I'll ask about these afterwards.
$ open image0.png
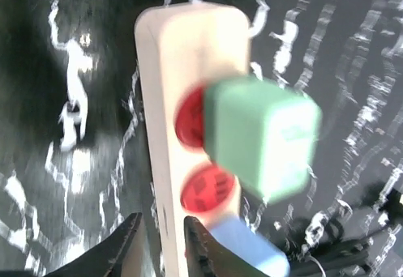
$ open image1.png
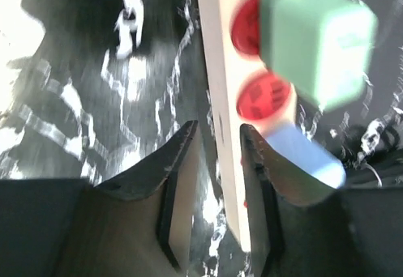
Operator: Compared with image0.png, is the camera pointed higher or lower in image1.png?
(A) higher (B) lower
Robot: B
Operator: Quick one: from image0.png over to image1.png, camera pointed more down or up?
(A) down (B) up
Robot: A
